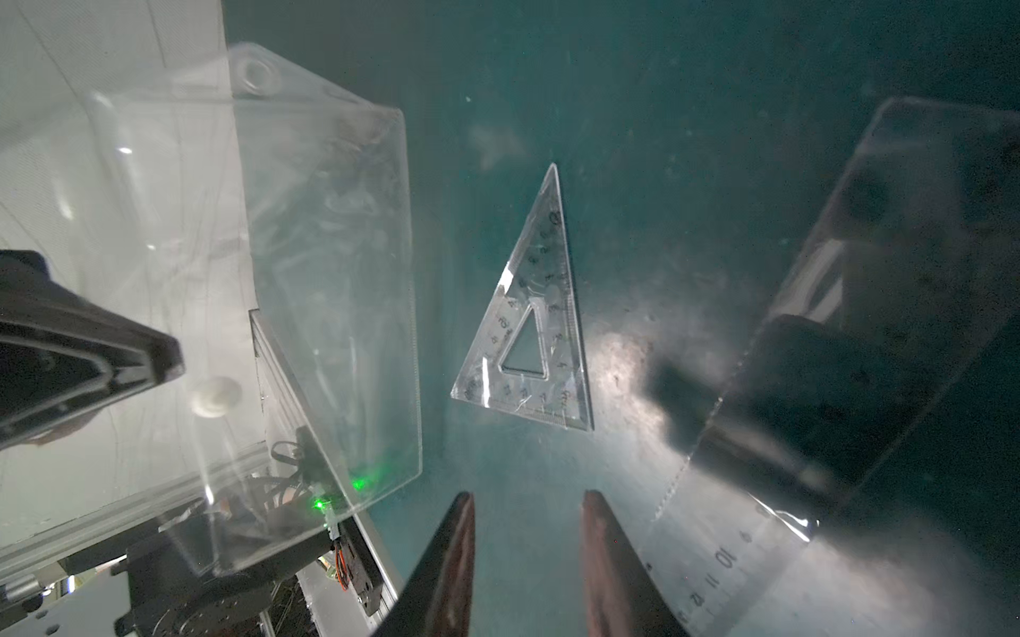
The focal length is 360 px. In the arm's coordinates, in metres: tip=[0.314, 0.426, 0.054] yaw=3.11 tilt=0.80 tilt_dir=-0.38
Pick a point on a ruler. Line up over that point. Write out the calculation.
Ruler: pixel (543, 394)
Spot straight below the gripper: (602, 449)
Offset right in the image ≈ -0.026 m
Offset up in the image ≈ 0.011 m
Image right, in the arm's axes = (cos(yaw), sin(yaw)) = (cos(3.11), sin(3.11)) = (-1.000, 0.032)
Image up, in the arm's axes = (-sin(yaw), cos(yaw)) = (-0.032, -1.000)
Move = offset right × image right + offset up × image up = -0.026 × (-1.000, 0.032) + 0.011 × (-0.032, -1.000) = (0.026, -0.012) m
Goal = tip + move = (0.314, 0.426) + (0.026, -0.012) = (0.340, 0.414) m
Length of the move = √(0.026² + (-0.012)²) = 0.029 m
Already lined up (within 0.02 m)? 0.029 ≥ 0.02, so no
